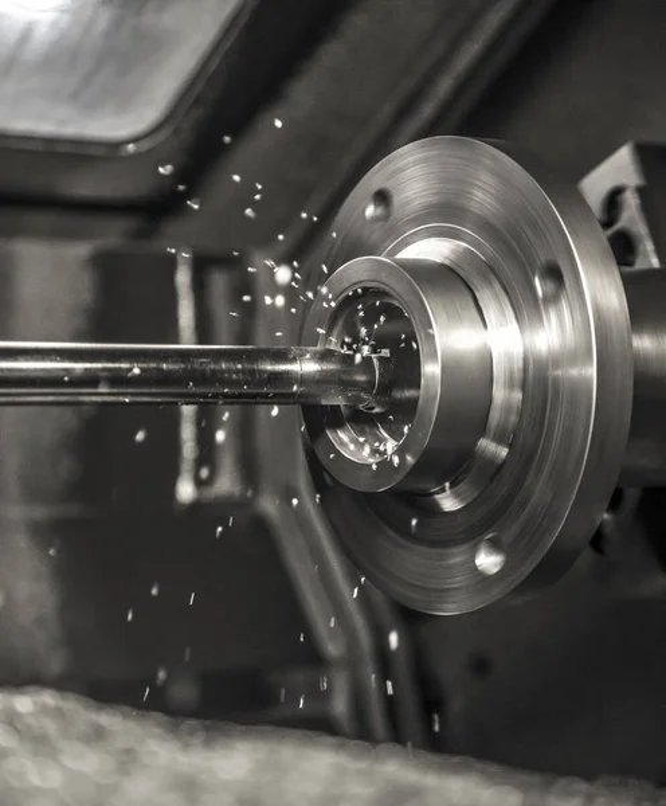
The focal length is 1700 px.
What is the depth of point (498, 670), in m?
0.62
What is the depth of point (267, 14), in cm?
63.2
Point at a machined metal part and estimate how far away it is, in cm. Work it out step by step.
Position in the image: (529, 375)
Opposite edges: (481, 605), (485, 145)
Size in the image = sqrt((485 - 481)^2 + (605 - 145)^2) = 460 px
Actual size ≈ 14.4 cm
Depth = focal length * actual size / size in the image = 1700 * 14.4 / 460 = 53.2 cm
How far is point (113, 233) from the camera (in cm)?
68.7
